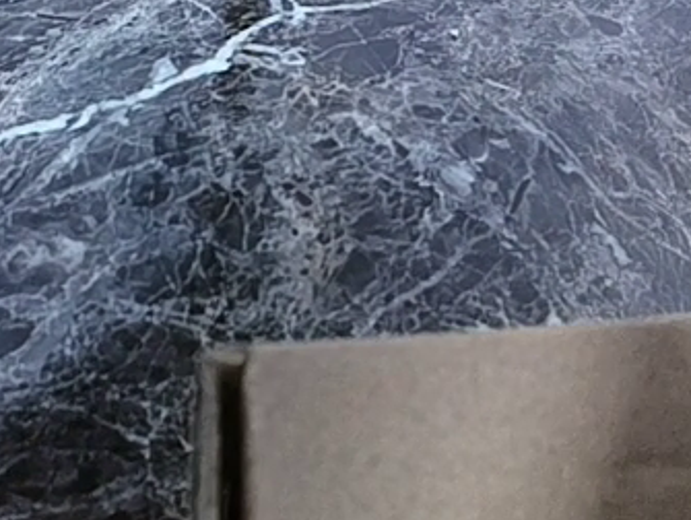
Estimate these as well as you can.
whats closer to the camera the spot at pixel (428, 263) or the spot at pixel (143, 36)
[A] the spot at pixel (143, 36)
[B] the spot at pixel (428, 263)
B
whats closer to the camera the spot at pixel (108, 104) or the spot at pixel (108, 492)
[A] the spot at pixel (108, 104)
[B] the spot at pixel (108, 492)
B
whats closer to the camera the spot at pixel (341, 304) or the spot at pixel (347, 399)
[A] the spot at pixel (341, 304)
[B] the spot at pixel (347, 399)
B
Depth estimate for the spot at pixel (143, 265), please.
[A] 23.2 inches
[B] 6.5 inches
[C] 12.2 inches
B
How long would a straight line from the spot at pixel (108, 104) to the spot at pixel (428, 263) be?
[A] 4.1 inches
[B] 7.4 inches
[C] 2.2 inches
[D] 13.4 inches
A
